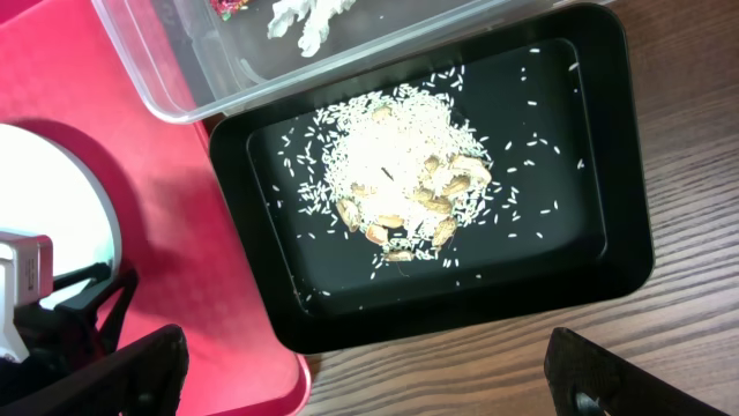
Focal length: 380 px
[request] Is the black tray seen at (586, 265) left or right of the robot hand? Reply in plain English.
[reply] I'd say right.
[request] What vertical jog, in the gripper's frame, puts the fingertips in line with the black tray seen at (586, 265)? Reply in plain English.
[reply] For the arm to point straight at the black tray seen at (586, 265), its up/down shift in the end effector's frame is 3.3 in down.
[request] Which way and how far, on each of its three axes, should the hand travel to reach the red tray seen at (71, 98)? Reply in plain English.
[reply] 9.6 in left, 1.0 in up and 9.4 in forward in the hand's frame.
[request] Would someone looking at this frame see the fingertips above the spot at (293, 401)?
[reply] Yes.
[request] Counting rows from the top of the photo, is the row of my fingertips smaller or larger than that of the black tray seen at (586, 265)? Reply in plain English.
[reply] The row number is larger for the fingertips.
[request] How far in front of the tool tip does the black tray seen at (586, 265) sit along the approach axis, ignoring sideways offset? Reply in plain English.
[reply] Something like 6.5 in.
